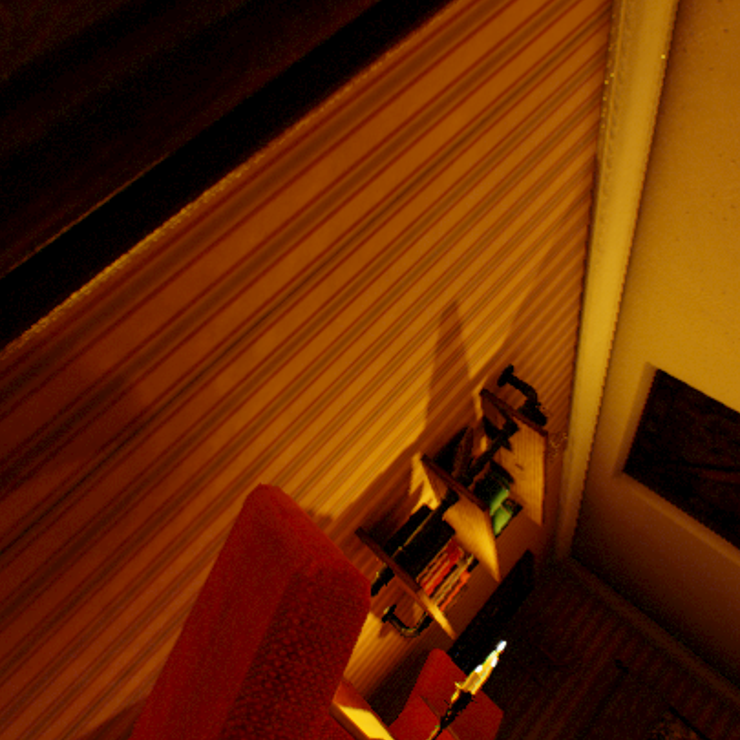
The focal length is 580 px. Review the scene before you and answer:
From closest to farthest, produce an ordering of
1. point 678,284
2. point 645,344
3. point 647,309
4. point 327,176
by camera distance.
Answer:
point 327,176
point 678,284
point 647,309
point 645,344

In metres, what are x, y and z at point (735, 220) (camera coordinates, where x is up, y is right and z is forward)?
(0.63, 1.53, 2.35)

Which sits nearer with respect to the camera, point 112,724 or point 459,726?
point 112,724

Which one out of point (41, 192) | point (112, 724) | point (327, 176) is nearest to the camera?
point (41, 192)

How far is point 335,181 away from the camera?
1.38m

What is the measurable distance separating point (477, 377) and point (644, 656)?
6482 millimetres

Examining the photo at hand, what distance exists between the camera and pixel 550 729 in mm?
7256

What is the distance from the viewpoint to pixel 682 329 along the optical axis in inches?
122

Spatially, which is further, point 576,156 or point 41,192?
point 576,156

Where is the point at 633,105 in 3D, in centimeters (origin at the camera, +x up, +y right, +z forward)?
(104, 103, 216)

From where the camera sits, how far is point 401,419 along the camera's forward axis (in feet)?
7.71

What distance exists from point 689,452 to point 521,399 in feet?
6.32

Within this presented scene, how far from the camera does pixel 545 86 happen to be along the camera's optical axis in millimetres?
1796

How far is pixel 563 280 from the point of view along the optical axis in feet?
9.29

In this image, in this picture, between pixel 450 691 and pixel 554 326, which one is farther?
pixel 450 691

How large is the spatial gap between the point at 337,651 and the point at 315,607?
0.23 ft

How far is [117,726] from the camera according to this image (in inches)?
81.0

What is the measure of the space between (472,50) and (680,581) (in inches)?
235

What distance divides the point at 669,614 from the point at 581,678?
139cm

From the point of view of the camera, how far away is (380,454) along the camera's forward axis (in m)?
2.39

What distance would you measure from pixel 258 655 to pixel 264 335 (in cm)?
83

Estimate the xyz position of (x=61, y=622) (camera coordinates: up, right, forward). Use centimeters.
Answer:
(-63, -78, 156)

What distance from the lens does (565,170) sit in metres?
2.21
